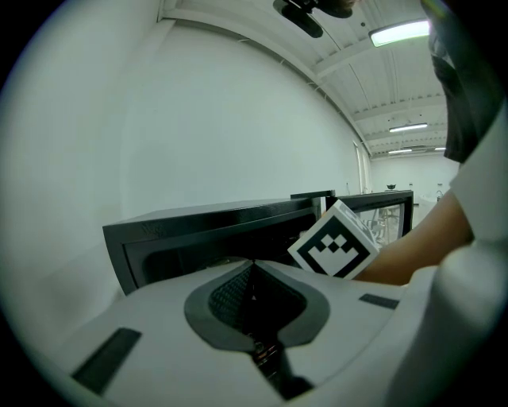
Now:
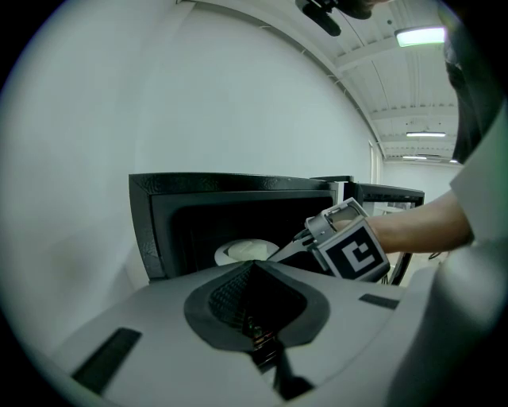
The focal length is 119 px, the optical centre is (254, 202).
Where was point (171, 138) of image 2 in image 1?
[153, 162]
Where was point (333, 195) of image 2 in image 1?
[316, 211]
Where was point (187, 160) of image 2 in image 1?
[171, 183]
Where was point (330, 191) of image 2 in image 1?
[312, 207]
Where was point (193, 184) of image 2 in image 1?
[161, 230]
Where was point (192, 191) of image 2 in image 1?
[161, 237]
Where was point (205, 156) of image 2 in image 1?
[189, 177]
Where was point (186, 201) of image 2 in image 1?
[157, 247]
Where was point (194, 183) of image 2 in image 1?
[161, 229]
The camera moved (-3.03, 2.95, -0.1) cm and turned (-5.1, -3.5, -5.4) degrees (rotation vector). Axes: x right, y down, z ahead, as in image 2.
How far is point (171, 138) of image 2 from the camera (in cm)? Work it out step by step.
In image 1: (153, 162)
Lens distortion: too large to triangulate
Depth by eye ≈ 44.0 cm
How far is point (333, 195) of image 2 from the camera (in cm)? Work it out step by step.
In image 1: (316, 211)
Lens distortion: too large to triangulate
Depth by eye ≈ 26.2 cm
